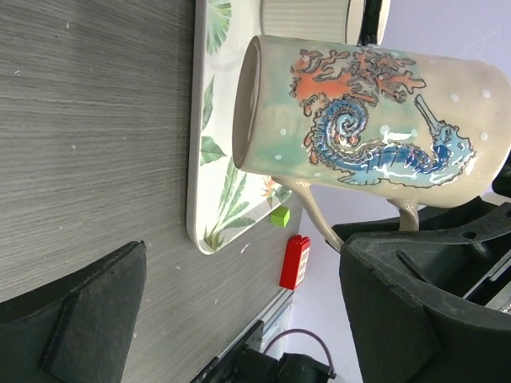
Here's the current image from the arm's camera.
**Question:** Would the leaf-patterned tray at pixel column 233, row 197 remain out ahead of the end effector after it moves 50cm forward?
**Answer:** no

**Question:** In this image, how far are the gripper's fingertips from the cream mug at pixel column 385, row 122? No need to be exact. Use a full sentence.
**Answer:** The cream mug at pixel column 385, row 122 sits 9cm from the gripper's fingertips.

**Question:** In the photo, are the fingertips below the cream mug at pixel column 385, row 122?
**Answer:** Yes.

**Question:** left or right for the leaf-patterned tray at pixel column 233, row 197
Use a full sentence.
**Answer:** The side of the gripper that the leaf-patterned tray at pixel column 233, row 197 is on is the left.

